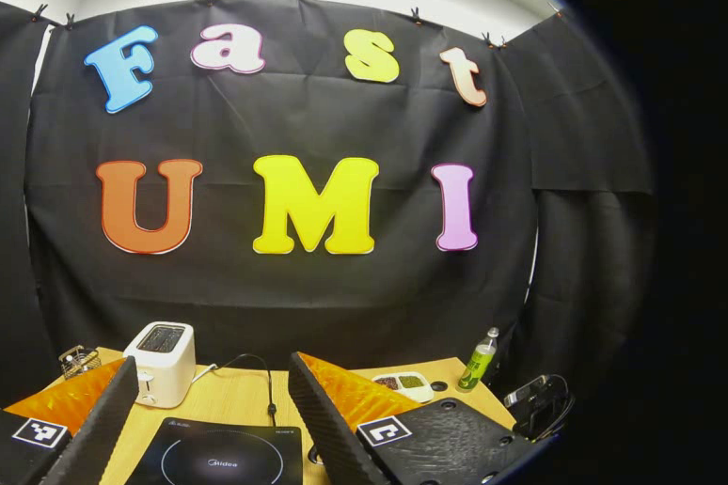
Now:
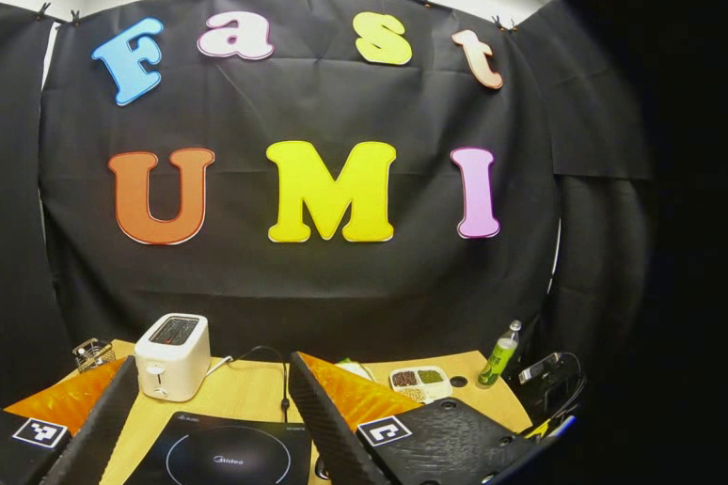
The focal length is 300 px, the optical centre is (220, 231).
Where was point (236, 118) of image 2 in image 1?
[225, 131]
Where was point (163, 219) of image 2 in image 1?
[149, 228]
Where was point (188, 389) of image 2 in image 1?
[176, 396]
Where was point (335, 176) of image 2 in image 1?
[319, 190]
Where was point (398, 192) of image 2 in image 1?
[379, 206]
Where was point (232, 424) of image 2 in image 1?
[223, 428]
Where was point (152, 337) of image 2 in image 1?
[140, 345]
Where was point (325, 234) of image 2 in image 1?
[309, 246]
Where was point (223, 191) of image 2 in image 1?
[209, 202]
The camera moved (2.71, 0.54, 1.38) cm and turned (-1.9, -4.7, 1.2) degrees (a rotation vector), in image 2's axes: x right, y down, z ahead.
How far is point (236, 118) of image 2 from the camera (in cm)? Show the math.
In image 1: (225, 131)
Lens distortion: too large to triangulate
Depth by eye ≈ 73.5 cm
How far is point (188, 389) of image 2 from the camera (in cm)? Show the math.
In image 1: (176, 396)
Lens distortion: too large to triangulate
Depth by eye ≈ 52.7 cm
